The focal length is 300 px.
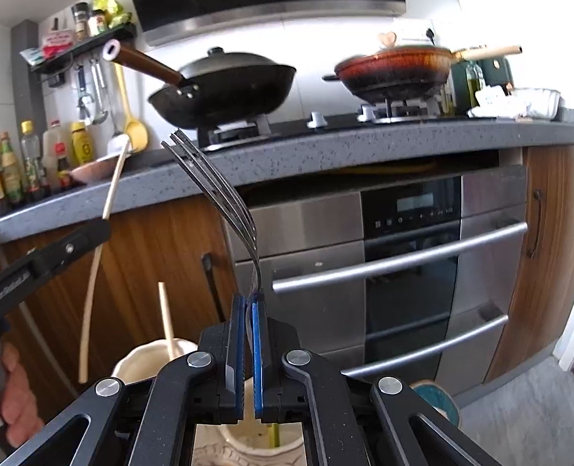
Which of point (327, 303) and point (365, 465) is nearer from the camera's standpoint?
point (365, 465)

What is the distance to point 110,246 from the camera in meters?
0.402

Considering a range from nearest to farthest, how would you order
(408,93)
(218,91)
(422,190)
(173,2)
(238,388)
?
(238,388) < (422,190) < (218,91) < (408,93) < (173,2)

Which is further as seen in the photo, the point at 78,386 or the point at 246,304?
the point at 78,386

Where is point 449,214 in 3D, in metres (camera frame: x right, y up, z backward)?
(0.278, 0.029, -0.447)

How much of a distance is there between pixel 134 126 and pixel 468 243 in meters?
0.964

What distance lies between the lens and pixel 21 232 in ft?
1.139

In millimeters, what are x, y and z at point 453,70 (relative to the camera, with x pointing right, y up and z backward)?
(585, 535, -771)

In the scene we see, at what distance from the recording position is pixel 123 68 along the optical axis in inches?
29.28

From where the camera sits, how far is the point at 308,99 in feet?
2.908

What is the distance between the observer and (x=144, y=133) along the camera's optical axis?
84.2 cm

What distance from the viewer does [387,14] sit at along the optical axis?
31.07 inches

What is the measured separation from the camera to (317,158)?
0.368m

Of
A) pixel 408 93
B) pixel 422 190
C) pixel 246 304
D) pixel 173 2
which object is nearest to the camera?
pixel 246 304

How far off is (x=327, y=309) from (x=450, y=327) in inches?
11.61

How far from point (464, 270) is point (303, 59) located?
775mm

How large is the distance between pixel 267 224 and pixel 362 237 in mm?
145

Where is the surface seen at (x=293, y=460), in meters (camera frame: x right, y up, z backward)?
(0.011, -0.162, -0.166)

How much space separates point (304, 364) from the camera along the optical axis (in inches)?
3.03

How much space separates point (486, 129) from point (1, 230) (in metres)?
0.846

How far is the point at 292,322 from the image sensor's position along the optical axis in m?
0.475

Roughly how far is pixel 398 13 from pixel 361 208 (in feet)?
2.846

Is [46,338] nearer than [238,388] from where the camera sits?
No
